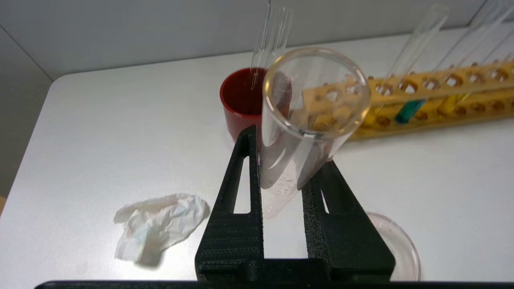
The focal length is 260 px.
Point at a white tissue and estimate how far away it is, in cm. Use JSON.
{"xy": [161, 220], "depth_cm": 31.2}
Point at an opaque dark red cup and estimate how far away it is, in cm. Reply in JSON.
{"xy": [241, 98], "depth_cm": 35.1}
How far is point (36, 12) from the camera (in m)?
0.376
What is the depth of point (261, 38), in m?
0.462
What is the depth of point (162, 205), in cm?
32.4
